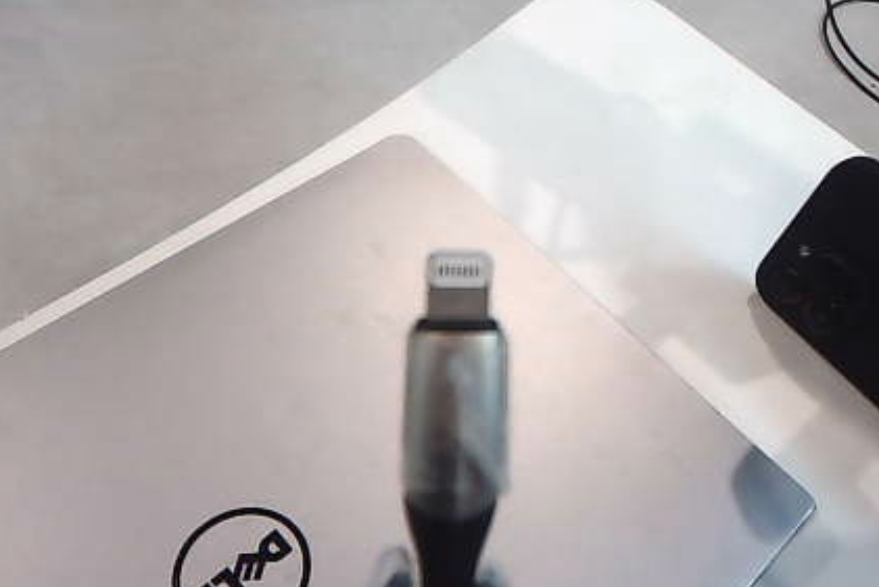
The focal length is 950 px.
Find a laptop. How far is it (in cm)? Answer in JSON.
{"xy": [130, 523], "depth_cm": 29.2}
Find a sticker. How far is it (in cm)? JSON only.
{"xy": [243, 569], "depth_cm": 28.9}
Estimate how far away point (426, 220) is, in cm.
38.6
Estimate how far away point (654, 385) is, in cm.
35.6
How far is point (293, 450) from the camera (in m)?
0.316
